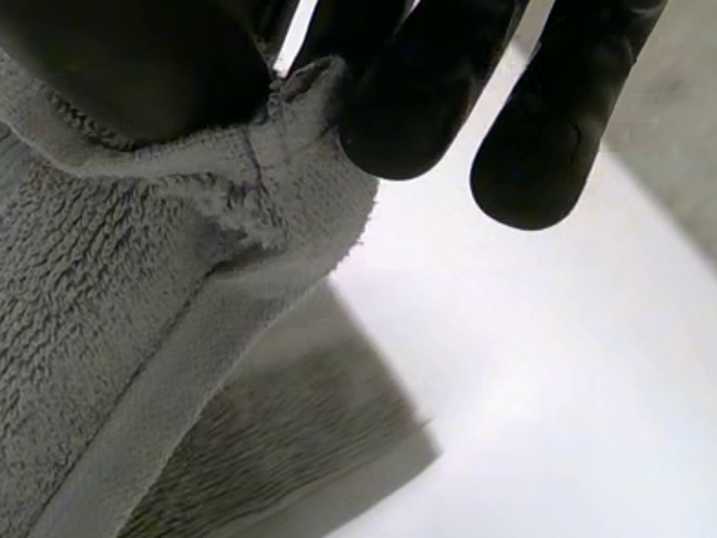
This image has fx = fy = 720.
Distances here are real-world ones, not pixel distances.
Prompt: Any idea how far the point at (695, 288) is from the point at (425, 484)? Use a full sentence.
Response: The Euclidean distance from the point at (695, 288) to the point at (425, 484) measures 0.381m.

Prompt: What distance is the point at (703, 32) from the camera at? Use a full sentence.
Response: Along the camera's viewing axis, the point at (703, 32) is 0.602m out.

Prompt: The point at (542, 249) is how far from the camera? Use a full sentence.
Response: The depth of the point at (542, 249) is 0.490m.

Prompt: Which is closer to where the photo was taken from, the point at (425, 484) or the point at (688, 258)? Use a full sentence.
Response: Between the point at (425, 484) and the point at (688, 258), the one closer to the camera is the point at (425, 484).

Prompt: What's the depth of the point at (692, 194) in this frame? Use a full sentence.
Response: The distance between the lens and the point at (692, 194) is 0.641m.

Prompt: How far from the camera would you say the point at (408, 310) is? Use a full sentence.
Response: Looking through the camera, the point at (408, 310) is about 0.372m away.

